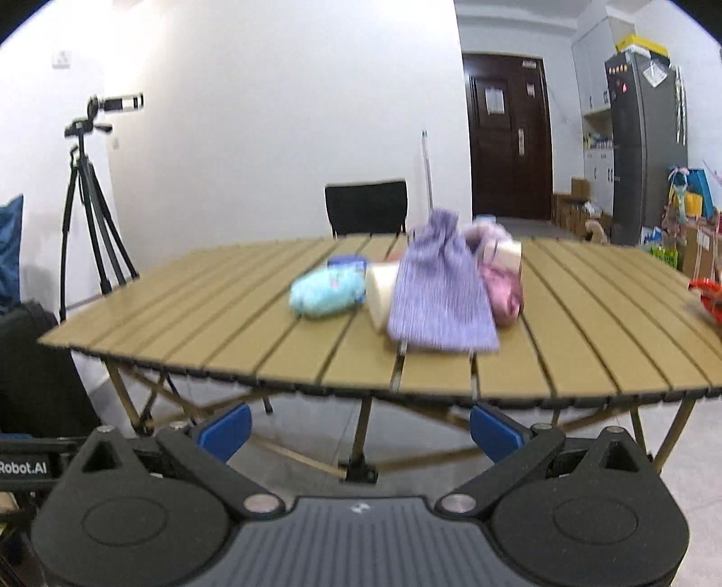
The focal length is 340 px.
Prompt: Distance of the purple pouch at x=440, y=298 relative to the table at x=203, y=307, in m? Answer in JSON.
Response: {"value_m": 0.32}

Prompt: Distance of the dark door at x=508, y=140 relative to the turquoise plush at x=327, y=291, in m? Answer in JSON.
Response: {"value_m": 4.06}

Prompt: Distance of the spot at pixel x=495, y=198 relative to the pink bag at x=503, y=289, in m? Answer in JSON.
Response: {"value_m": 3.94}

